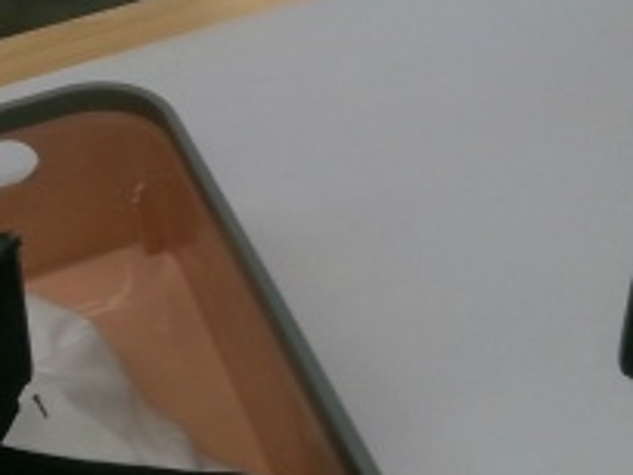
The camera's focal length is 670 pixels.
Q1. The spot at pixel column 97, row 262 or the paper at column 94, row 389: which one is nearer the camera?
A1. The paper at column 94, row 389.

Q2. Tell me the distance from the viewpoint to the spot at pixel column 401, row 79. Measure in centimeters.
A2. Approximately 40.8 centimeters.

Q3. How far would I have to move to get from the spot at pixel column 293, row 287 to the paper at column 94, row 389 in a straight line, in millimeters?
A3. Approximately 114 millimeters.

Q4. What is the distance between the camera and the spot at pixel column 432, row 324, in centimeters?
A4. Approximately 29.1 centimeters.

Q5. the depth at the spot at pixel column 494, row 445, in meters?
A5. Approximately 0.255 meters.

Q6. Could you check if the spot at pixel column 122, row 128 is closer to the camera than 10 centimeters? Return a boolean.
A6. False

